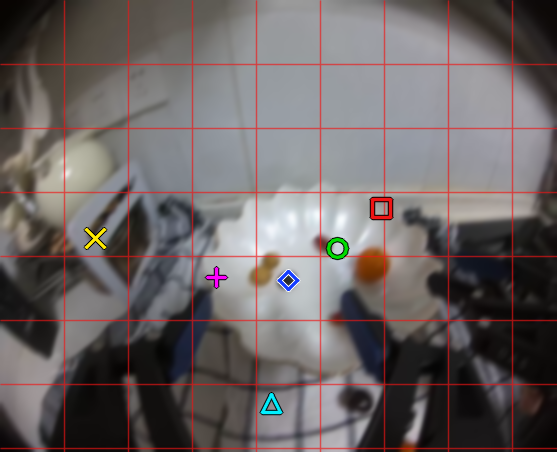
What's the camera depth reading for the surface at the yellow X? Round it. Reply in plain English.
Depth: 0.19 metres.

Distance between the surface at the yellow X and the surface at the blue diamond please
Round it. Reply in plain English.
Straight line: 0.25 metres.

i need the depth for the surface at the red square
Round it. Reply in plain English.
0.30 metres, roughly.

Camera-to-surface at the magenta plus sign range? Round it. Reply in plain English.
The depth is 0.23 metres.

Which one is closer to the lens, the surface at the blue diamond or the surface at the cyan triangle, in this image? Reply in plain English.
The surface at the cyan triangle sits closer.

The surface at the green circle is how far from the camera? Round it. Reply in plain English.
The camera is 0.31 metres from the surface at the green circle.

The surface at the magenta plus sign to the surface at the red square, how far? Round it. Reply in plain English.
Just about 0.25 metres.

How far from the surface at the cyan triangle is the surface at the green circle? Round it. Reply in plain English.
About 0.23 metres apart.

